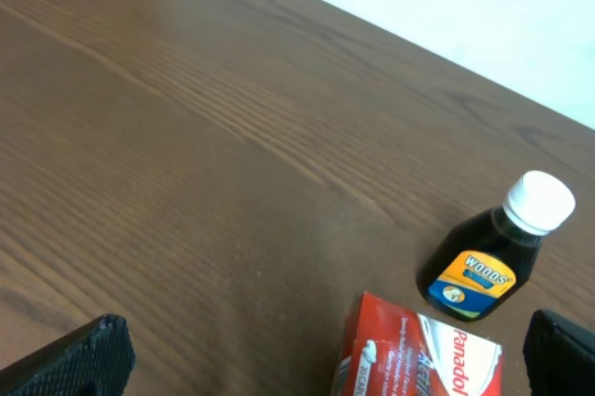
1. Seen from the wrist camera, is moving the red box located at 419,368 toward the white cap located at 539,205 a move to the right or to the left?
right
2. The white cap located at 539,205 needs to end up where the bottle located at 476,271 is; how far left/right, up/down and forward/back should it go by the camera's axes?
left 1.9 centimetres, down 4.1 centimetres, forward 3.5 centimetres
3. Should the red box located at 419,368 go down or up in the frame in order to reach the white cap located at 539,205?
up
